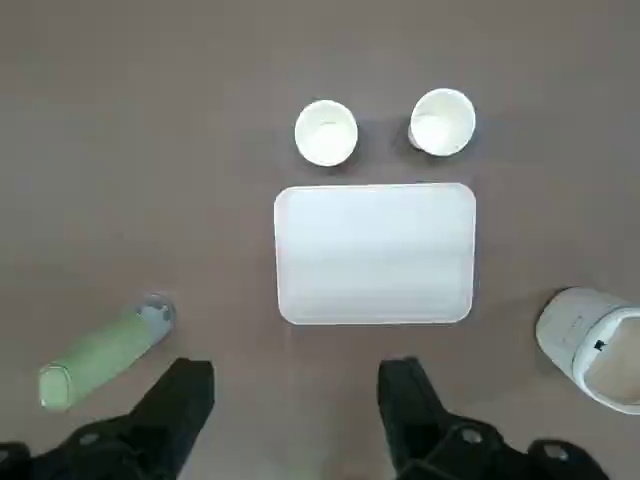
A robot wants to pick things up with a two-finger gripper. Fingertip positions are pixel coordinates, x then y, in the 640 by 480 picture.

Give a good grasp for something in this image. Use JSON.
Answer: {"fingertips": [[67, 342], [81, 408]]}

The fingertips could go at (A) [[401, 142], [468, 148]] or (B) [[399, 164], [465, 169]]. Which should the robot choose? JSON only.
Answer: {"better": "A", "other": "slips"}

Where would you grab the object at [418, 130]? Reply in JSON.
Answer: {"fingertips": [[418, 97], [450, 157]]}

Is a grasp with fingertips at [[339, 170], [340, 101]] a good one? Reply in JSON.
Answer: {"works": true}

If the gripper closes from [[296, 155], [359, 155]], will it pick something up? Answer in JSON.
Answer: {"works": true}

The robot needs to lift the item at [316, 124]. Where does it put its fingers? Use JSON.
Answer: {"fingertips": [[295, 119], [362, 129]]}

